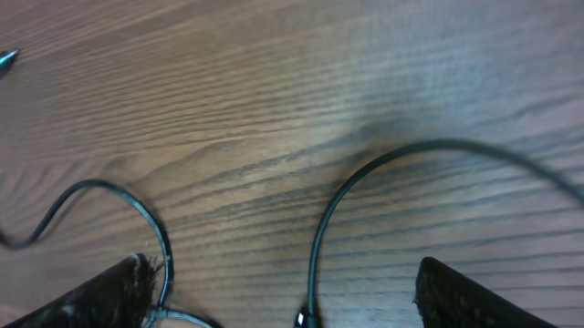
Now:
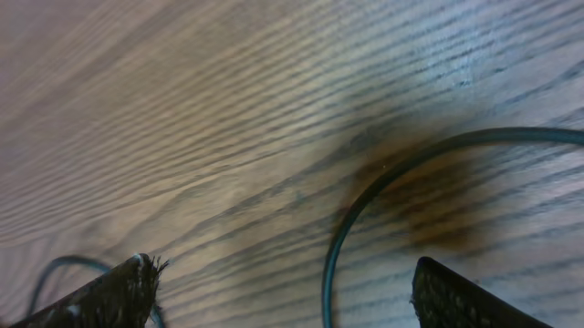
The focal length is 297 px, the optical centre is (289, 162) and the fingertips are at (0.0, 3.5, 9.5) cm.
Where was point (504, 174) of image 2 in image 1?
[461, 174]
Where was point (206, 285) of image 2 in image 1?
[215, 224]
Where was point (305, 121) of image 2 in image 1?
[327, 108]
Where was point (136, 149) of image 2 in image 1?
[176, 102]
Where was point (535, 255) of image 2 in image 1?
[470, 233]
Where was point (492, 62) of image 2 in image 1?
[471, 94]
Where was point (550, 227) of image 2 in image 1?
[483, 215]
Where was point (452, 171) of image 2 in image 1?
[426, 165]
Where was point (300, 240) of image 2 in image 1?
[303, 198]
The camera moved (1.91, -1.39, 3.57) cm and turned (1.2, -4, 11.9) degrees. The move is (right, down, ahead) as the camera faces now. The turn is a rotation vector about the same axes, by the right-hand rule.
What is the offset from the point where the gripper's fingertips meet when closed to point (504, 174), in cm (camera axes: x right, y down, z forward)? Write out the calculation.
Same point in image 1: (461, 174)
Lens distortion: small
Corrected for the turn = (461, 174) rotated by (-1.2, 4, -11.9) degrees = (489, 141)
Disparity in y = 141 - 174 = -33 px
Pixels from centre = 141 - 162 = -21 px
Depth = (focal length * move down - pixels from centre * move ahead) / disparity = (297 * (-1.39) - (-21) * 3.57) / (-33) = (-412.83 - (-74.97)) / (-33) = -337.86 / (-33) = 10.2 cm
Right of the camera = (x - centre x) * depth / focal length = (504 - 289) * 10.2 / 297 = 7.4 cm
Down from the camera = (y - centre y) * depth / focal length = (174 - 162) * 10.2 / 297 = 0.4 cm
Offset = (right, down, depth) - fingertips = (7.4, 0.4, 10.2) - (0.0, 3.5, 9.5) = (7.4, -3.1, 0.7) cm
Between the fingers? no
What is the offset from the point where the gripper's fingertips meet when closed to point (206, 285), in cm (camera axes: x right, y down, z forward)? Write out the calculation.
Same point in image 1: (215, 224)
Lens distortion: small
Corrected for the turn = (215, 224) rotated by (-1.2, 4, -11.9) degrees = (251, 241)
Disparity in x = 251 - 206 = 45 px
Pixels from centre = 251 - 289 = -38 px
Depth = (focal length * move right - pixels from centre * move ahead) / disparity = (297 * 1.91 - (-38) * 3.57) / 45 = (567.27 - (-135.66)) / 45 = 702.93 / 45 = 15.6 cm
Right of the camera = (x - centre x) * depth / focal length = (206 - 289) * 15.6 / 297 = -4.4 cm
Down from the camera = (y - centre y) * depth / focal length = (285 - 162) * 15.6 / 297 = 6.5 cm
Offset = (right, down, depth) - fingertips = (-4.4, 6.5, 15.6) - (0.0, 3.5, 9.5) = (-4.4, 3.0, 6.1) cm
Between the fingers? no
